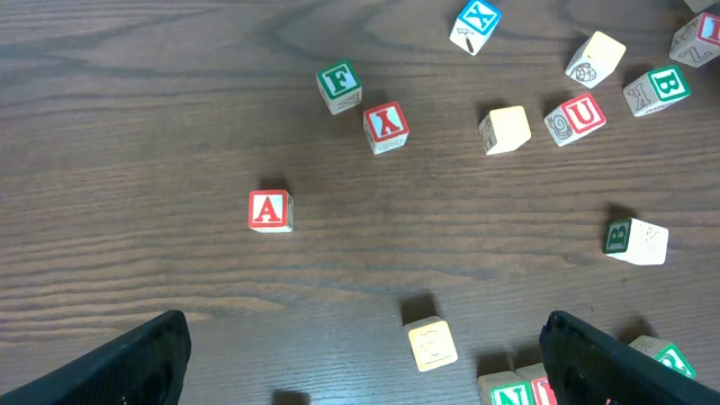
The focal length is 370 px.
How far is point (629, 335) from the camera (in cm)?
30.3
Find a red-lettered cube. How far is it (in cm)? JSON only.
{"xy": [271, 209], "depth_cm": 28.7}
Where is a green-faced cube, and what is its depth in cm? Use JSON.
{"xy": [339, 80], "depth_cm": 30.8}
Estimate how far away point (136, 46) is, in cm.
34.5
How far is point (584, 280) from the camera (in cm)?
31.0
